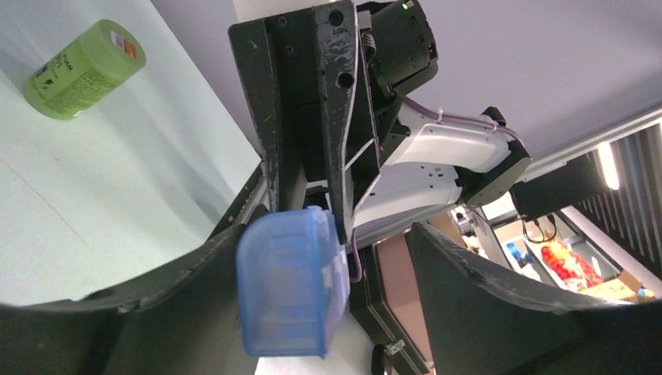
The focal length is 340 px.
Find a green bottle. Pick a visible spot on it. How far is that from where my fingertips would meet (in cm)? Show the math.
Where the fingertips would meet: at (329, 231), depth ≈ 14.9 cm
Green bottle: at (82, 70), depth ≈ 30.3 cm
Forward = object depth - fingertip depth = 30.3 - 14.9 = 15.4 cm
Right of the fingertips ≈ -22.7 cm
Down from the fingertips ≈ -12.6 cm
Distance = sqrt(forward^2 + right^2 + down^2) = sqrt(15.4^2 + (-22.7)^2 + (-12.6)^2) = 30.2 cm
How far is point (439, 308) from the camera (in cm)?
11.2
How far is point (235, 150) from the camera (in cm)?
64.8
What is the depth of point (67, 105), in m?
0.325
